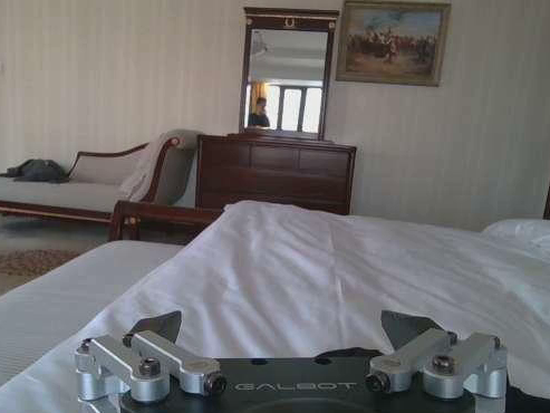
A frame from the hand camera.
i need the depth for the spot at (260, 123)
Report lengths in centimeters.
I'd say 366.4 cm.
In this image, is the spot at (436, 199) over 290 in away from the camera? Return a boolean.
false
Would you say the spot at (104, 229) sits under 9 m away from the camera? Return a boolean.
true
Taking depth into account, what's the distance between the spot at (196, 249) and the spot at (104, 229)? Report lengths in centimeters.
About 282.3 cm, straight-line.
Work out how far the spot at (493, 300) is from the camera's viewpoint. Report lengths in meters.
Close to 0.863 m.
